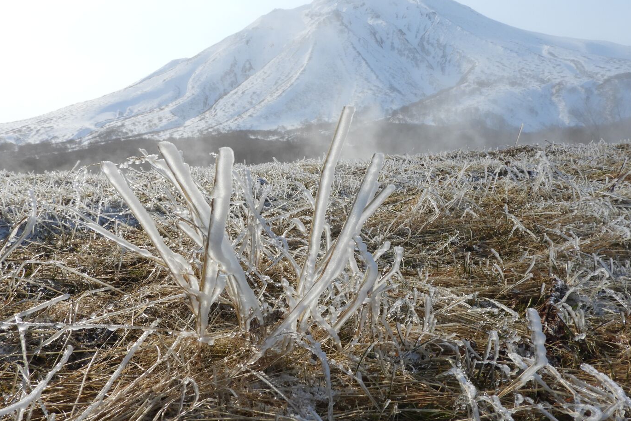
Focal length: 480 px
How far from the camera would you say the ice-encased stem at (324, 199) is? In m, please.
About 0.482 m from the camera.
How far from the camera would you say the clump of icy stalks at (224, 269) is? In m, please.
About 0.478 m from the camera.
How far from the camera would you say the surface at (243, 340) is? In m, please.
About 0.542 m from the camera.
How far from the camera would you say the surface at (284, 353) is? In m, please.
About 0.517 m from the camera.
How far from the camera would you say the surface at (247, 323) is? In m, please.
About 0.531 m from the camera.
